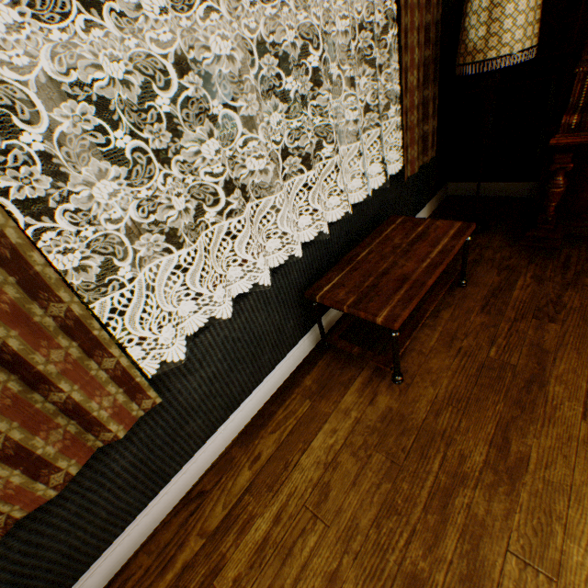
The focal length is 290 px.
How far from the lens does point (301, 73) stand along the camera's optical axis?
1970 centimetres

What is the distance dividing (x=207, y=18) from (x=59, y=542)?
2299mm

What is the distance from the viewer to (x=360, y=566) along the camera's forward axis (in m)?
1.25

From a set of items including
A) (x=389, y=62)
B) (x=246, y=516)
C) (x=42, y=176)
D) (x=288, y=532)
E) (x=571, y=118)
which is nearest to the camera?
(x=288, y=532)

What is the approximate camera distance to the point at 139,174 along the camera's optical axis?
1374 cm

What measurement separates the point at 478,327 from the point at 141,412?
2.12 m

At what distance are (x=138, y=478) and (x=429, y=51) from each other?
3462 mm

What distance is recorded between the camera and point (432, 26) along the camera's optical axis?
228cm

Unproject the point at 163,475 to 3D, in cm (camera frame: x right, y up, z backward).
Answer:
(-68, -94, -153)

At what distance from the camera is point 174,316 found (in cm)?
146

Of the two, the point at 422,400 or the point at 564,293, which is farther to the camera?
the point at 564,293

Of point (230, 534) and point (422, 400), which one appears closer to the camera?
point (230, 534)

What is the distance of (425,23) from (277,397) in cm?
297

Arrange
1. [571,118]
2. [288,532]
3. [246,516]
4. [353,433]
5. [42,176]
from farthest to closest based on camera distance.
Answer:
[42,176] → [571,118] → [353,433] → [246,516] → [288,532]

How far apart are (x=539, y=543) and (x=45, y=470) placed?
1.88 m

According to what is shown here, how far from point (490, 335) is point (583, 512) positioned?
100cm

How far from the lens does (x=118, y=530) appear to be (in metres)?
1.41

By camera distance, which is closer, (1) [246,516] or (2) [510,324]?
(1) [246,516]

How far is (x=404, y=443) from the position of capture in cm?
159

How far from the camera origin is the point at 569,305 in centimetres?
202

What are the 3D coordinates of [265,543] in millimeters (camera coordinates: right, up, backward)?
(-132, -1178, -1389)

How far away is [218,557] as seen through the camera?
54.8 inches

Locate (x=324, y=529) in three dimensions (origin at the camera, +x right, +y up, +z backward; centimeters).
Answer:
(14, -110, -138)
